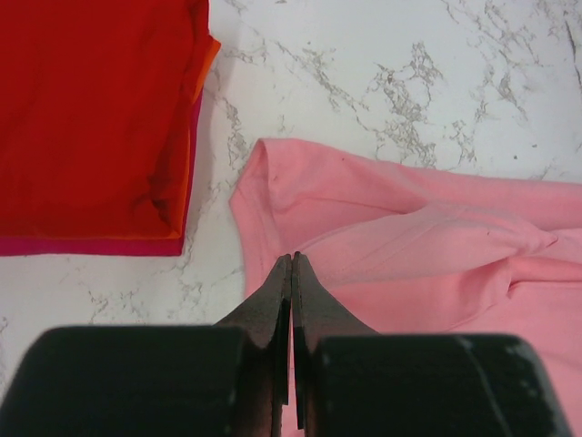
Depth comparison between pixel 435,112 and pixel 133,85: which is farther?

Pixel 435,112

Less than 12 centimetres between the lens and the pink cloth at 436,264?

No

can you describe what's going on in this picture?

a dark gripper is reaching over a pale, marble-patterned surface. a crumpled pink cloth lies under and to the right of it, and part of a red box-like object shows in the top left.

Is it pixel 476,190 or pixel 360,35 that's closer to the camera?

Pixel 476,190

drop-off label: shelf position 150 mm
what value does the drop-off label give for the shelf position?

the label gives a shelf position of 150 mm.

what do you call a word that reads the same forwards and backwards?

a palindrome

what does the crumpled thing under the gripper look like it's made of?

soft fabric

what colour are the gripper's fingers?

the gripper's fingers are black.

